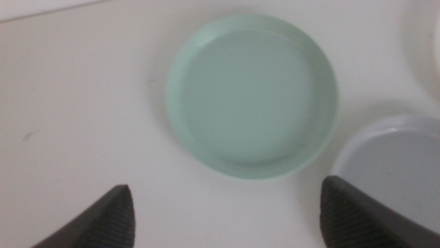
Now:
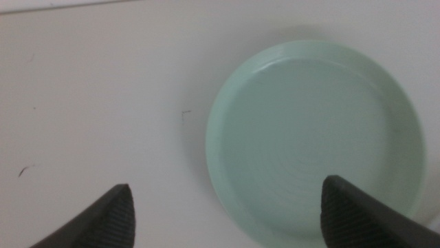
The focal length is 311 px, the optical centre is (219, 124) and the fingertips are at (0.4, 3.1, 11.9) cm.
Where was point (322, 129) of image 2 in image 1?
[260, 84]
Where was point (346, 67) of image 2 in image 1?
[274, 33]
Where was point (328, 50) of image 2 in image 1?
[258, 21]
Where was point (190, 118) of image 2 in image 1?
[155, 85]
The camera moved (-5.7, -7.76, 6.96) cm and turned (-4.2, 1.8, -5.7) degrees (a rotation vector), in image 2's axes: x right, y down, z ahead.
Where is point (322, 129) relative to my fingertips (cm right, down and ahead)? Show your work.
Match in image 1: (260, 84)
Lens distortion: small
With the camera's turn undone = (260, 84) rotated by (4.2, -1.8, 5.7) degrees = (255, 65)
Parallax in x = 255 - 322 = -67 px
Pixels from centre = 255 - 219 = 36 px
Depth = (focal length * move right - pixels from centre * move ahead) / parallax = (311 * (-5.7) - 36 * 6.96) / (-67) = (-1772.7 - 250.56) / (-67) = -2023.26 / (-67) = 30.2 cm
Right of the camera = (x - centre x) * depth / focal length = (322 - 219) * 30.2 / 311 = 10.0 cm
Down from the camera = (y - centre y) * depth / focal length = (129 - 124) * 30.2 / 311 = 0.5 cm
Offset = (right, down, depth) - fingertips = (10.0, 0.5, 30.2) - (0.4, 3.1, 11.9) = (9.6, -2.6, 18.3) cm
If I closed now, would that point be between the fingertips? no
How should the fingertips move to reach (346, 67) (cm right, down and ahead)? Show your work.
Match in image 1: (274, 33)
Lens distortion: small
With the camera's turn undone = (274, 33) rotated by (4.2, -1.8, 5.7) degrees = (275, 14)
Parallax in x = 275 - 346 = -71 px
Pixels from centre = 275 - 219 = 56 px
Depth = (focal length * move right - pixels from centre * move ahead) / parallax = (311 * (-5.7) - 56 * 6.96) / (-71) = (-1772.7 - 389.76) / (-71) = -2162.46 / (-71) = 30.5 cm
Right of the camera = (x - centre x) * depth / focal length = (346 - 219) * 30.5 / 311 = 12.5 cm
Down from the camera = (y - centre y) * depth / focal length = (67 - 124) * 30.5 / 311 = -5.6 cm
Offset = (right, down, depth) - fingertips = (12.5, -5.6, 30.5) - (0.4, 3.1, 11.9) = (12.1, -8.7, 18.6) cm
If I closed now, would that point be between the fingertips? no
